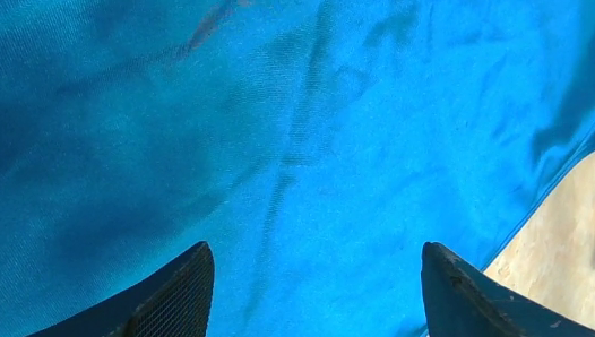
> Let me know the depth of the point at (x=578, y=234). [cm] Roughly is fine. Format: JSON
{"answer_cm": 40}
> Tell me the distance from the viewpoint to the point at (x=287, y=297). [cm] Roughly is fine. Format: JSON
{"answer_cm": 21}
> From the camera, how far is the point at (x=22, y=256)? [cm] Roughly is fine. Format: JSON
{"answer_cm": 15}
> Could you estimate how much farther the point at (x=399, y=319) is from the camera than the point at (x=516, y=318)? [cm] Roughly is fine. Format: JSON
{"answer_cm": 18}
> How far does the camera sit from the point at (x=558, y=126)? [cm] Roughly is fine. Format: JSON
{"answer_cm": 35}
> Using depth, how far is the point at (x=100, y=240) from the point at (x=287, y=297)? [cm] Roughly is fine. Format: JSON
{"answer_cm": 9}
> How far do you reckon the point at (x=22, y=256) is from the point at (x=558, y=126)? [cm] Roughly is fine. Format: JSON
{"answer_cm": 34}
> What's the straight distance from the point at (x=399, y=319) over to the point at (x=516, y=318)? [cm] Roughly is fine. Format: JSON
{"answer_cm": 19}
